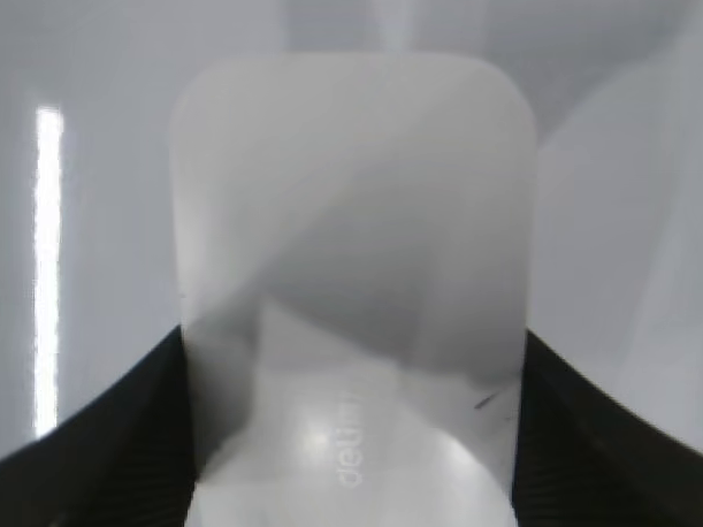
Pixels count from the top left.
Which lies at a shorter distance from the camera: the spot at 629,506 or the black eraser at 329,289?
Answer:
I don't see the black eraser anywhere in the frame.
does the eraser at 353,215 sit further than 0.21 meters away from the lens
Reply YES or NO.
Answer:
NO.
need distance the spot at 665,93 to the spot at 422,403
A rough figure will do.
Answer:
They're about 0.12 meters apart.
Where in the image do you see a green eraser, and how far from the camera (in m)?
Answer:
I can't tell, because I don't see any green eraser.
